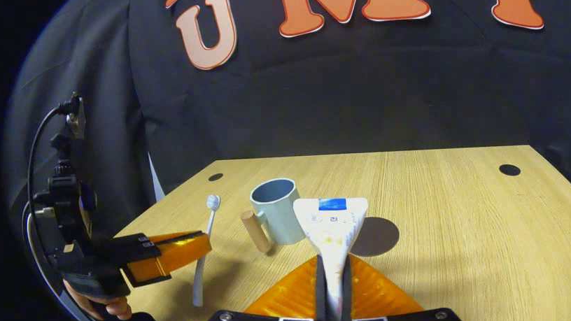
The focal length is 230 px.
Query: Need depth of the point at (436, 12) from the camera. Use m.
Result: 0.273
Query: What depth would a depth sensor at the camera report for the point at (400, 182), in m?
Result: 0.405
Query: Report the depth value at the point at (292, 307). Use m.
Result: 0.080
Query: How far back from the lens is the point at (445, 56), in m?
Result: 0.329
Query: Depth reading at the point at (247, 241), in m?
Result: 0.378
Query: Depth of the point at (493, 194) from the viewer, in m?
Result: 0.260
Query: In this image, is the point at (420, 202) over 0.6 meters away from the camera? True or false?
Result: False.
